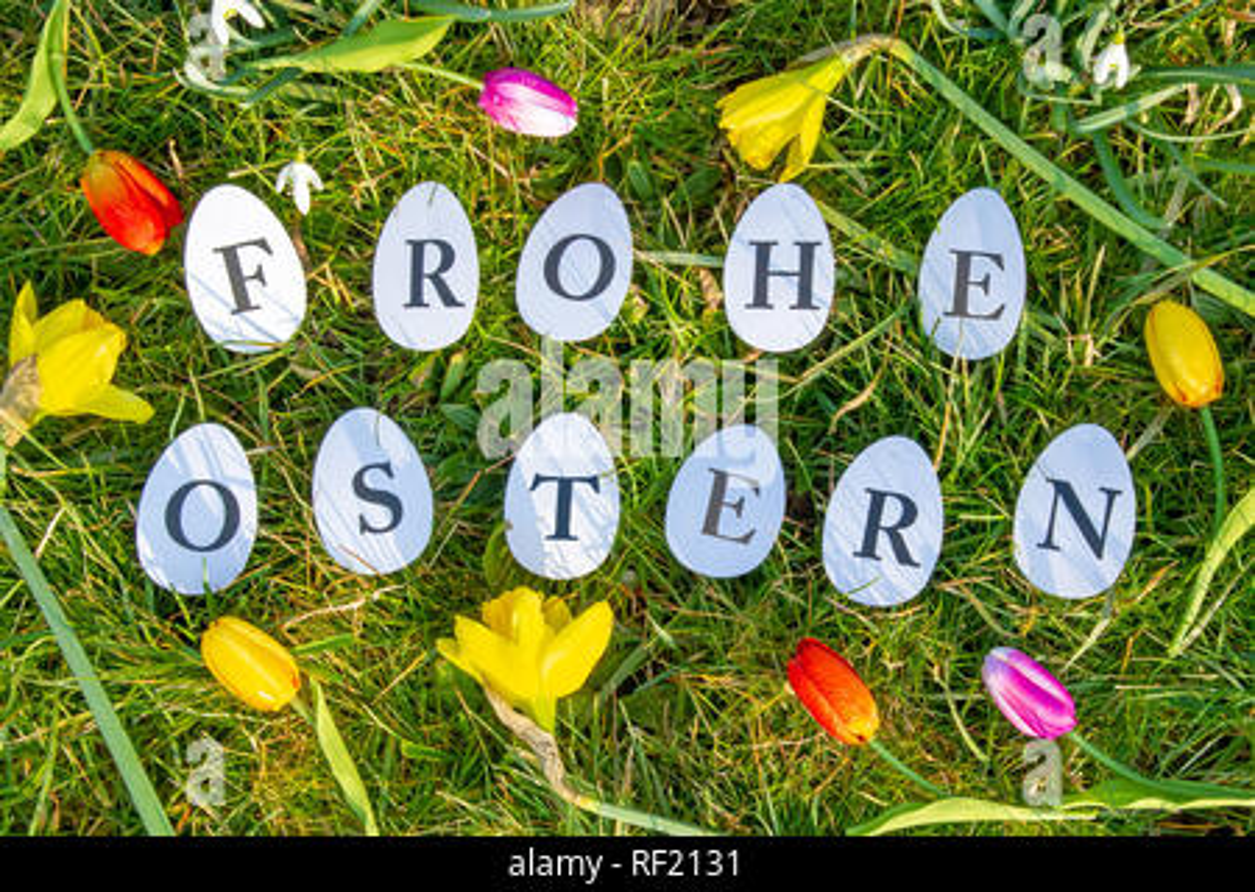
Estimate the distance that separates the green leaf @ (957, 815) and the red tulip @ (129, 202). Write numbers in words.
Eighteen inches.
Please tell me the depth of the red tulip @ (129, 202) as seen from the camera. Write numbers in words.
Thirty inches.
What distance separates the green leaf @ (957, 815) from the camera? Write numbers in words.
Thirty inches.
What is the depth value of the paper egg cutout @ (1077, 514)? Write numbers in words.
Thirty inches.
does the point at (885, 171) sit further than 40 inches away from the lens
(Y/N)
N.
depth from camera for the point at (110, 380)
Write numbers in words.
Thirty inches.
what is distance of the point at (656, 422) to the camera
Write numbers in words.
Thirty-one inches.
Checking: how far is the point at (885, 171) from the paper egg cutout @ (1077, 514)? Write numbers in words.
Seven inches.
